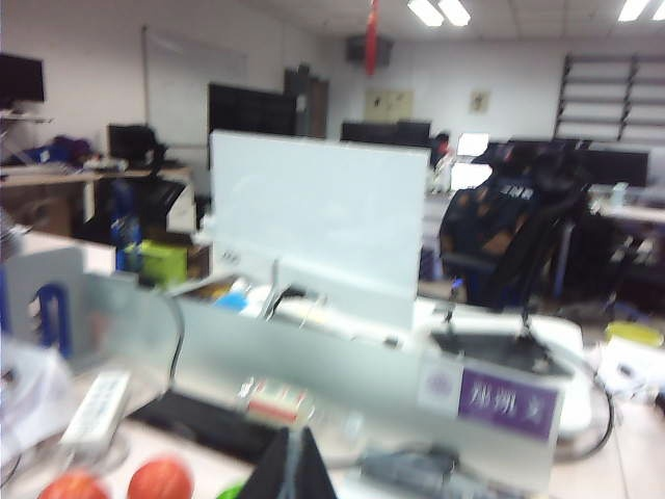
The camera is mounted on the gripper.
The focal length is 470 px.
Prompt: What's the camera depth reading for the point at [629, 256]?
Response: 3.06 m

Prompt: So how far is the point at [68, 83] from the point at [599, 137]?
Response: 5.56 m

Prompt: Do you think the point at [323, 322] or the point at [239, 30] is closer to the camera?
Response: The point at [323, 322]

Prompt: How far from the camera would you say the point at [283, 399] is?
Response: 0.74 m

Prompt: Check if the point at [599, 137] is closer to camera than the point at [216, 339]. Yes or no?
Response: No

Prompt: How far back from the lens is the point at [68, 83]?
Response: 3.99 m

